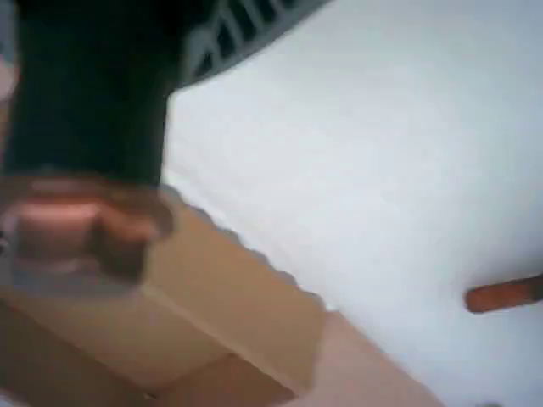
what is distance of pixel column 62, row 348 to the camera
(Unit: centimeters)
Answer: about 24.7 cm
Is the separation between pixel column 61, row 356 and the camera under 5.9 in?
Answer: nope
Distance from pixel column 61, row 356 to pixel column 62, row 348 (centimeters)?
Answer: about 0.6 cm
